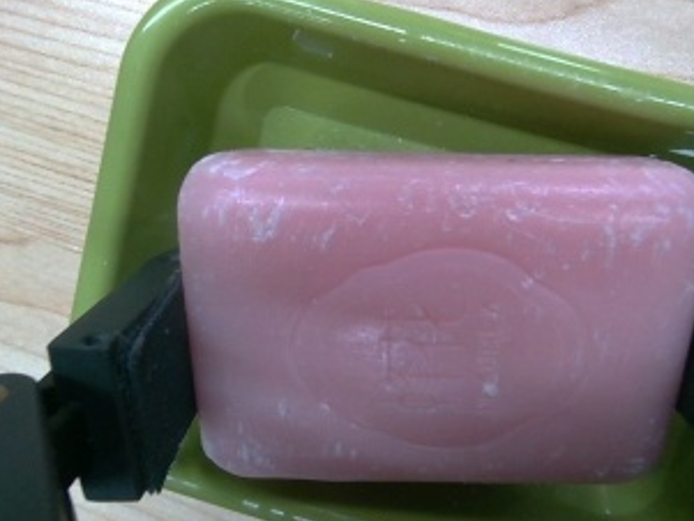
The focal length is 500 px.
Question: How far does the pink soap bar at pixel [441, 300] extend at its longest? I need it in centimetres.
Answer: Around 7.0 cm long.

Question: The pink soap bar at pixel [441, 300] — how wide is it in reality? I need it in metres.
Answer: Maybe 0.047 m.

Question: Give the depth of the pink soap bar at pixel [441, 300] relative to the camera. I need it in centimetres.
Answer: Somewhere near 6.6 cm.

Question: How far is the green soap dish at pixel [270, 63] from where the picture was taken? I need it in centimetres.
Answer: 9.8 cm or so.

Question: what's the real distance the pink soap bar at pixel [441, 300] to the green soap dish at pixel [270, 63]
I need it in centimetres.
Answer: Just about 6.2 cm.

